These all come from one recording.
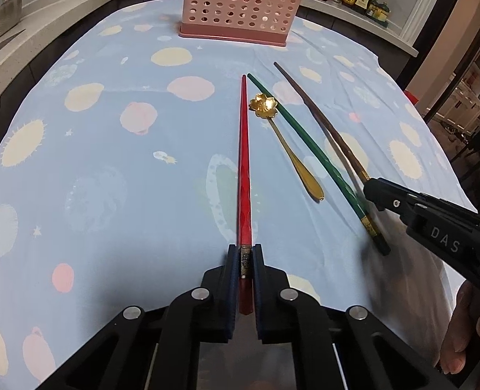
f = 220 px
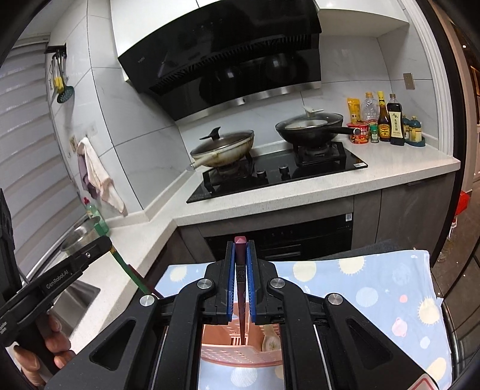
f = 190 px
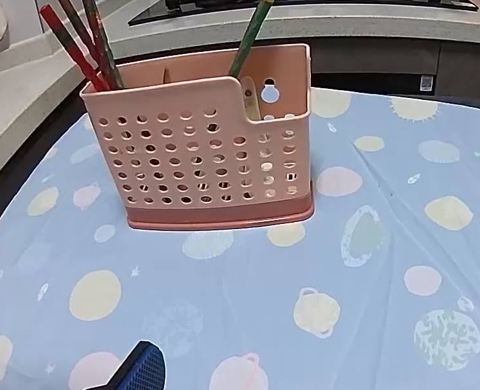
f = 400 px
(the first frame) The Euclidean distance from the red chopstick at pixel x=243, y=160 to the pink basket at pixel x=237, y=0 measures 27 cm.
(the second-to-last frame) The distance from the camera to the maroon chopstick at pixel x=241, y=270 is 12 cm.
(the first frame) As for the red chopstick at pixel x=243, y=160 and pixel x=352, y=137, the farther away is pixel x=352, y=137.
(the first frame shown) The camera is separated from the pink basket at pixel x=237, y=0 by 24 cm.
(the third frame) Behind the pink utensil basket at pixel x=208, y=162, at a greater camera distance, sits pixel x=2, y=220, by 12 cm.
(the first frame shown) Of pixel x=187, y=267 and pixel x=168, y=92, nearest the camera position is pixel x=187, y=267.
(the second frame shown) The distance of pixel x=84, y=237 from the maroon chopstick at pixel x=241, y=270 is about 79 cm.
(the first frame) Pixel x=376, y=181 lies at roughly 16 cm from the camera.
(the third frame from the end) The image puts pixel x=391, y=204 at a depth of 14 cm.
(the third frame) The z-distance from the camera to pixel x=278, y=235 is 35 cm.
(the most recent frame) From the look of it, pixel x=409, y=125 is 45 cm from the camera.
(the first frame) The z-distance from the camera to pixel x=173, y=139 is 17 cm.
